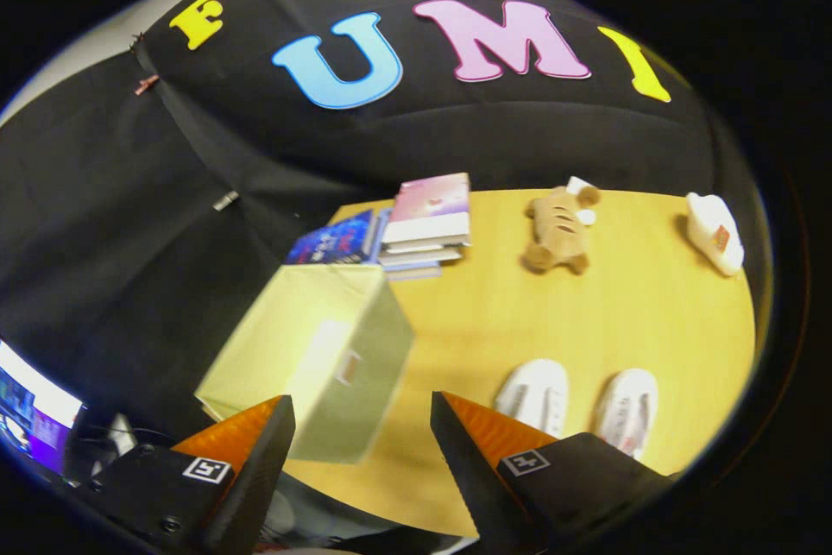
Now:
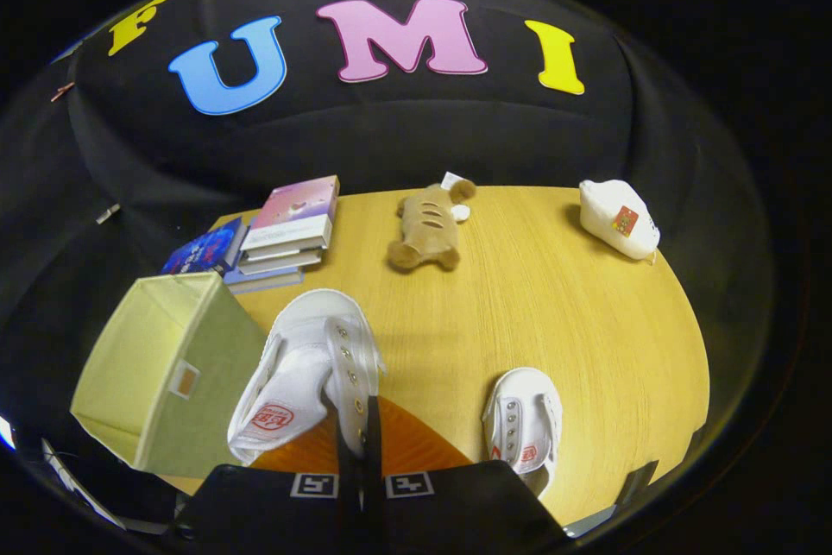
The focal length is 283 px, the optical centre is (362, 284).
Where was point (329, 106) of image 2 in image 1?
[449, 104]
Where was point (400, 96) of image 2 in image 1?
[515, 97]
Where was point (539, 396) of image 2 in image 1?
[645, 395]
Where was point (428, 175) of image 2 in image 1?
[545, 176]
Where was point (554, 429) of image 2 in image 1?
[649, 423]
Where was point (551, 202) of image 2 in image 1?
[663, 210]
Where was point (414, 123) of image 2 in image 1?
[534, 124]
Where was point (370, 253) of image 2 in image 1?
[504, 251]
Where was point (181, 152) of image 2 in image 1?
[299, 144]
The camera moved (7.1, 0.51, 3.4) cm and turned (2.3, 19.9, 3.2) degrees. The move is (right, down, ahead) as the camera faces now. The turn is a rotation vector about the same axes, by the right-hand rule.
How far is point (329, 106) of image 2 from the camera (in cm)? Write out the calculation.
In image 1: (449, 104)
Lens distortion: too large to triangulate
Depth by eye ≈ 54.0 cm
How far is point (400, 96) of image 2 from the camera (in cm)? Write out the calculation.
In image 1: (515, 97)
Lens distortion: too large to triangulate
Depth by eye ≈ 50.6 cm
